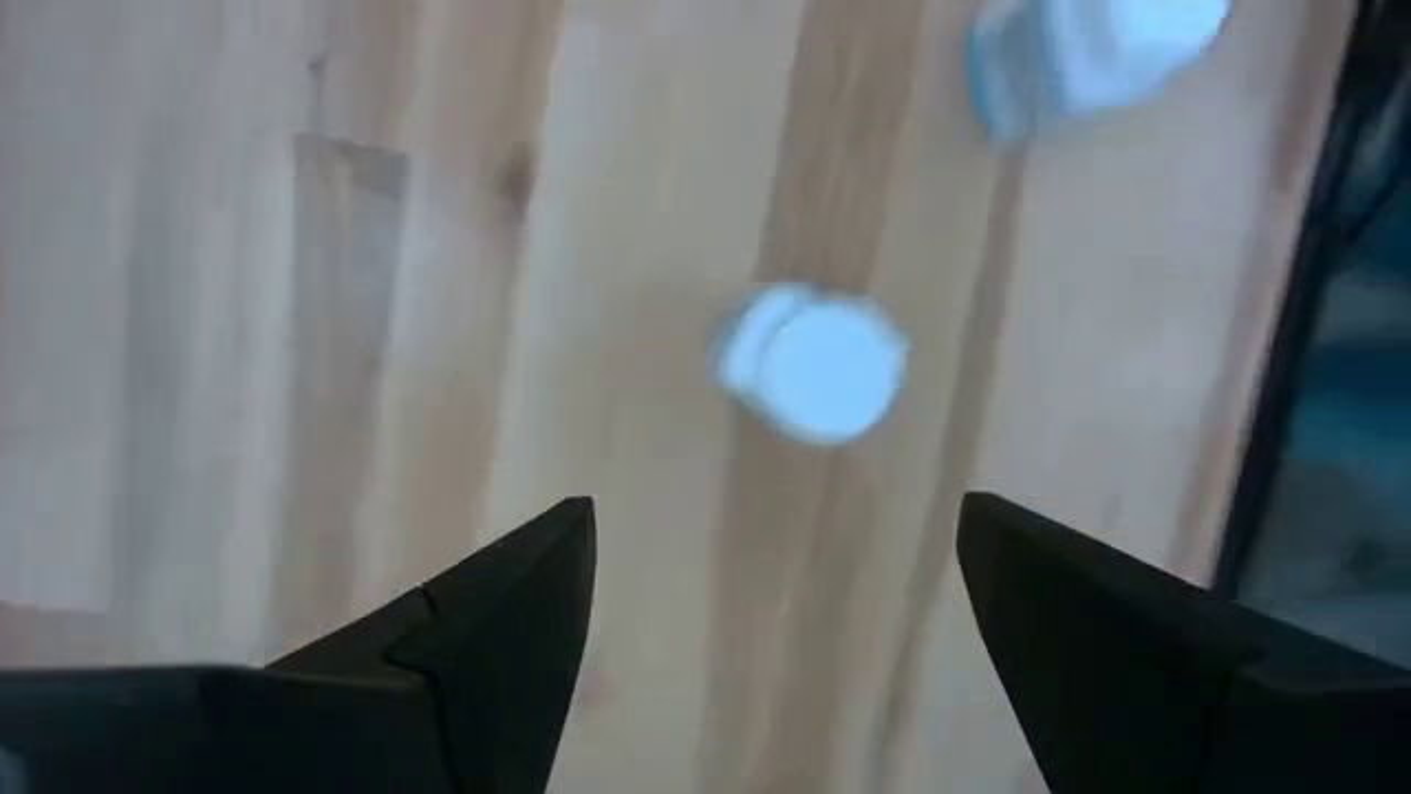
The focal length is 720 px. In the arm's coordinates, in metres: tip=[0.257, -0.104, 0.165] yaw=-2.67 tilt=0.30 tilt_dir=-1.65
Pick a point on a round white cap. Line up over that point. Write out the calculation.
Round white cap: pixel (814, 362)
Going straight down, the gripper lands at: (668, 411)
Offset right in the picture ~ 0.033 m
Offset up in the picture ~ 0.023 m
Picture right, in the arm's axes = (cos(yaw), sin(yaw)) = (cos(-2.67), sin(-2.67)) = (-0.891, -0.454)
Picture up, in the arm's axes = (-sin(yaw), cos(yaw)) = (0.454, -0.891)
Move = offset right * picture right + offset up * picture up = 0.033 * (-0.891, -0.454) + 0.023 * (0.454, -0.891) = (-0.019, -0.035) m
New position = tip + move = (0.257, -0.104) + (-0.019, -0.035) = (0.238, -0.139) m
Length of the move = sqrt((-0.019)**2 + (-0.035)**2) = 0.040 m
Lined up before moving (within 0.02 m)? 0.040 >= 0.02, so no
